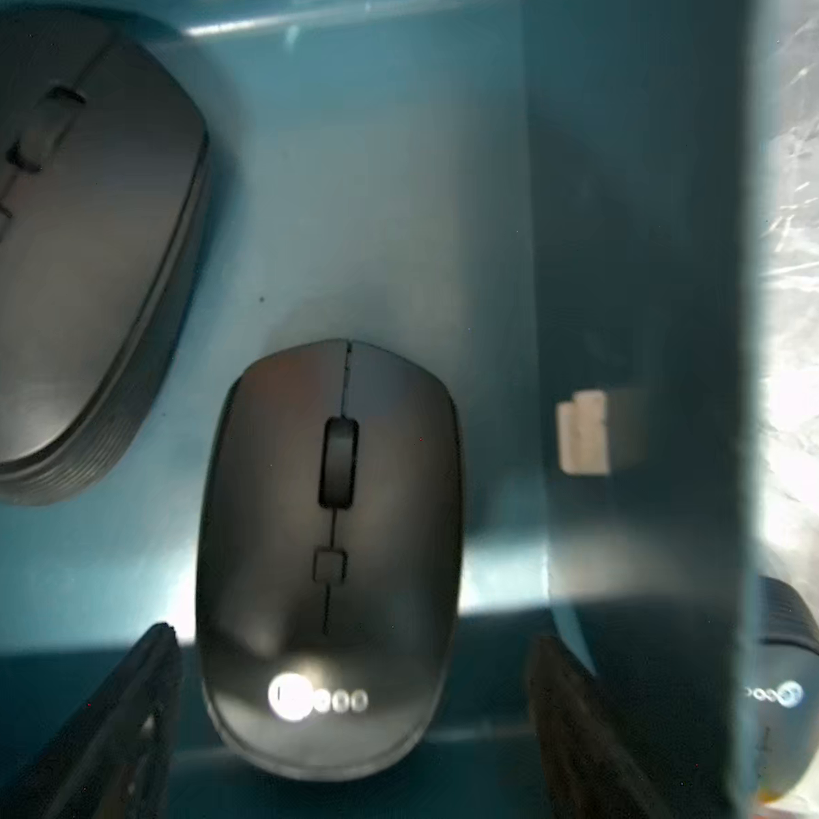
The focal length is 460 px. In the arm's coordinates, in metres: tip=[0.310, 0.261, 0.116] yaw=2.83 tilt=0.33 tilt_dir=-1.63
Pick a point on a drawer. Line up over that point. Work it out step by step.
Drawer: pixel (370, 213)
Going straight down, the gripper lands at: (375, 662)
Error right in the picture ~ -0.004 m
Error up in the picture ~ 0.089 m
Picture right, in the arm's axes = (cos(yaw), sin(yaw)) = (cos(2.83), sin(2.83)) = (-0.952, 0.307)
Picture up, in the arm's axes = (-sin(yaw), cos(yaw)) = (-0.307, -0.952)
Move = error right * picture right + error up * picture up = -0.004 * (-0.952, 0.307) + 0.089 * (-0.307, -0.952) = (-0.024, -0.086) m
New position = tip + move = (0.310, 0.261) + (-0.024, -0.086) = (0.286, 0.175) m
Length of the move = sqrt((-0.024)**2 + (-0.086)**2) = 0.089 m
Already lined up (within 0.02 m)? 0.089 >= 0.02, so no
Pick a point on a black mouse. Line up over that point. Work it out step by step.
Black mouse: pixel (330, 559)
Going straight down, the gripper lands at: (375, 662)
Error right in the picture ~ -0.008 m
Error up in the picture ~ 0.023 m
Picture right, in the arm's axes = (cos(yaw), sin(yaw)) = (cos(2.83), sin(2.83)) = (-0.952, 0.307)
Picture up, in the arm's axes = (-sin(yaw), cos(yaw)) = (-0.307, -0.952)
Move = error right * picture right + error up * picture up = -0.008 * (-0.952, 0.307) + 0.023 * (-0.307, -0.952) = (0.001, -0.024) m
New position = tip + move = (0.310, 0.261) + (0.001, -0.024) = (0.311, 0.237) m
Length of the move = sqrt(0.001**2 + (-0.024)**2) = 0.024 m
Already lined up (within 0.02 m)? 0.024 >= 0.02, so no
